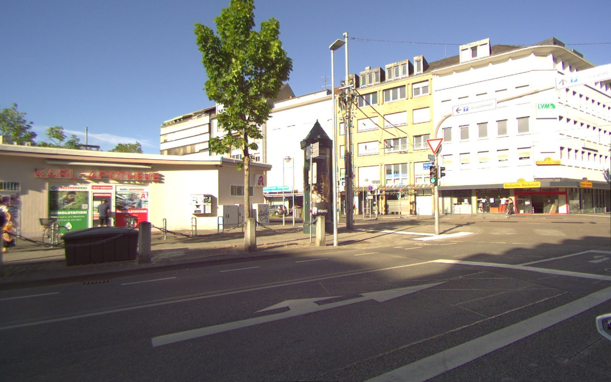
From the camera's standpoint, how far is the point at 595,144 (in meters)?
37.8

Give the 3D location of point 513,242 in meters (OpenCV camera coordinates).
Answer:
(7.33, 1.67, 11.16)

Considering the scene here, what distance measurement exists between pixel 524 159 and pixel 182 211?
1294 inches

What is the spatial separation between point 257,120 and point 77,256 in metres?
6.01

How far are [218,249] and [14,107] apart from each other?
1159 inches

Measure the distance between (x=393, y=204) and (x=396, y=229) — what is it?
81.7 feet

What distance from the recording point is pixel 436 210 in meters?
32.3

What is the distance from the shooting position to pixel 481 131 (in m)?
40.0

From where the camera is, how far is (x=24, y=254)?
9.26 meters

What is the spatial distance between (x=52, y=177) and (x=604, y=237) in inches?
921

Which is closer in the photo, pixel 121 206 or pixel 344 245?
pixel 344 245

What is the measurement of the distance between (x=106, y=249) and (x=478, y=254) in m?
9.89

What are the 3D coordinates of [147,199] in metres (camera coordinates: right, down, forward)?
(-8.78, 0.34, 17.11)

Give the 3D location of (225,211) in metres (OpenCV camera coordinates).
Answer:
(-4.74, 1.02, 18.07)

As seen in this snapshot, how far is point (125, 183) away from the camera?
54.6 feet

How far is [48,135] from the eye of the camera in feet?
114

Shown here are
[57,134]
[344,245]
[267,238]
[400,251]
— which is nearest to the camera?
[400,251]

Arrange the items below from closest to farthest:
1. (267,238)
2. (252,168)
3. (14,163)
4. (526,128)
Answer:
(267,238) → (14,163) → (252,168) → (526,128)

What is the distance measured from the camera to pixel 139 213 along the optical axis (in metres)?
16.9

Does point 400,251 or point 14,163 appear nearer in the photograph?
point 400,251

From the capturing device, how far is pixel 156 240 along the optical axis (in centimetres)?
1250

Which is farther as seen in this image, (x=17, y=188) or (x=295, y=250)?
(x=17, y=188)

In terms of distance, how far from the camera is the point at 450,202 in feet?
118
